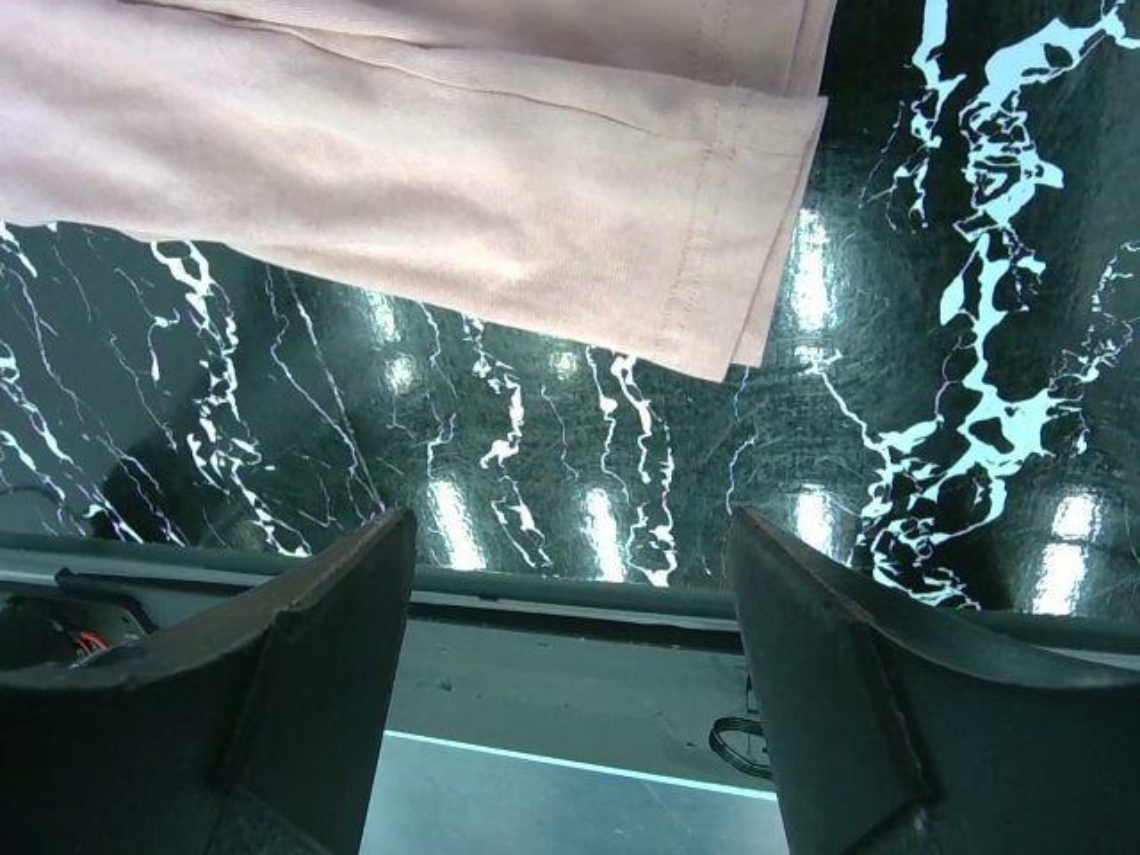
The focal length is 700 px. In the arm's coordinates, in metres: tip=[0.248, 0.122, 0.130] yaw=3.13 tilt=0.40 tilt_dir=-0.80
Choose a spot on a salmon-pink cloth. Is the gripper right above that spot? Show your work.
Salmon-pink cloth: at (579, 170)
Spot straight below the gripper: (667, 310)
Gap right in the image ≈ -0.031 m
Gap up in the image ≈ 0.046 m
Image right, in the arm's axes = (cos(yaw), sin(yaw)) = (cos(3.13), sin(3.13)) = (-1.000, 0.012)
Image up, in the arm's axes = (-sin(yaw), cos(yaw)) = (-0.012, -1.000)
Move = gap right × image right + gap up × image up = -0.031 × (-1.000, 0.012) + 0.046 × (-0.012, -1.000) = (0.030, -0.046) m
New position = tip + move = (0.248, 0.122) + (0.030, -0.046) = (0.278, 0.076) m
Distance to move = √(0.030² + (-0.046)²) = 0.055 m
Lined up (within 0.02 m)? 0.055 ≥ 0.02, so no
